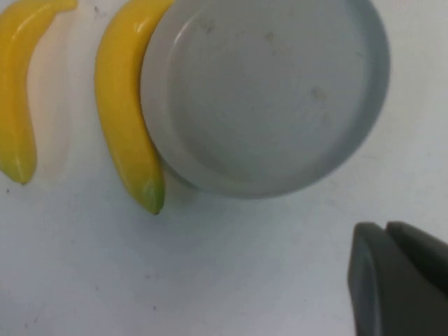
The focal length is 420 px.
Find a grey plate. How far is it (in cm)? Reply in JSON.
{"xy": [263, 91], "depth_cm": 32.6}
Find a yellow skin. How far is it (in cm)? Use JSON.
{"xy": [129, 31], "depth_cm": 34.0}
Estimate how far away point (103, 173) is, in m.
0.362
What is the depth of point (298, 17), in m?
0.325
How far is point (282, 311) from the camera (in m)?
0.300
